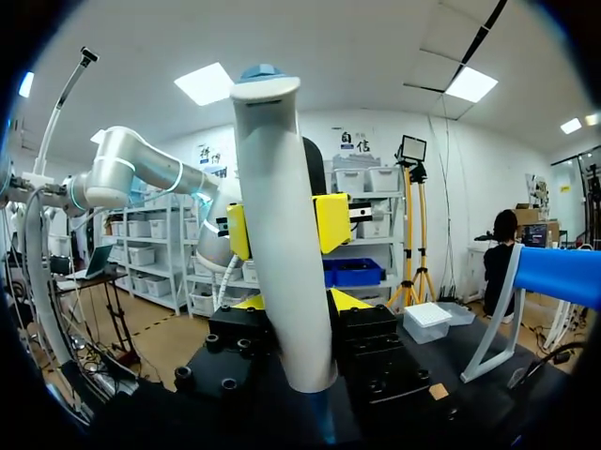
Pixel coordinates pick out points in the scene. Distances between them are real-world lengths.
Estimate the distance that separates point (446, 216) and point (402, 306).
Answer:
around 4.4 ft
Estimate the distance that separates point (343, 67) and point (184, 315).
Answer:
around 10.9 ft
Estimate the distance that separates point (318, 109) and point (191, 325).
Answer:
around 10.1 ft
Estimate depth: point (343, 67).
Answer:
around 5.0 ft
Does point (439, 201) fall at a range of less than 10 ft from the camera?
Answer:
yes
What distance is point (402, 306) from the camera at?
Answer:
around 5.3 ft
